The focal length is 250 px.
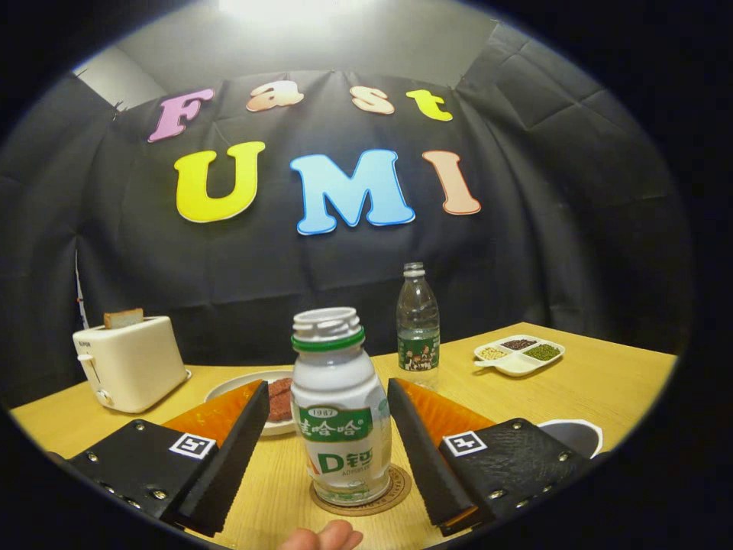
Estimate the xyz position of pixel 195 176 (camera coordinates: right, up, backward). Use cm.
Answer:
(-49.8, 35.4, -57.0)

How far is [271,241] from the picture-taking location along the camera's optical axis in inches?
23.92

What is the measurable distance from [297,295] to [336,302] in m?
0.102

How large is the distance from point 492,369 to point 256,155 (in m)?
0.832

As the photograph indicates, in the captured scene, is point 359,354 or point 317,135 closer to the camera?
point 359,354

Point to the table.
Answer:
(600, 382)

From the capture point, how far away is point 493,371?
343 mm

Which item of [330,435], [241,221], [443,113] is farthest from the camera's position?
[443,113]

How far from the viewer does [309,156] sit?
25.49 inches

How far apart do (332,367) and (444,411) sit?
6.2 centimetres

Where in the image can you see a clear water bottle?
[418,325]

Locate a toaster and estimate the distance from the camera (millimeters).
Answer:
(130, 364), 211 millimeters

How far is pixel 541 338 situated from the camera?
0.426 m

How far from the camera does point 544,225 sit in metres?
0.696

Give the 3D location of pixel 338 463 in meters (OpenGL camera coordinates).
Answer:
(-0.011, -0.122, -0.103)

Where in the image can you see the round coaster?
(398,490)

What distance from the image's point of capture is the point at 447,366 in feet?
1.301

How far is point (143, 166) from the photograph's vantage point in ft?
1.699

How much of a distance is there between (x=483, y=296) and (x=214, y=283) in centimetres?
77.5

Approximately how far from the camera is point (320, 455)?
0.345 feet

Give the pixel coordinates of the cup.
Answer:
(574, 435)

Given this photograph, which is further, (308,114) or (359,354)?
(308,114)

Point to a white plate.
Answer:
(232,385)
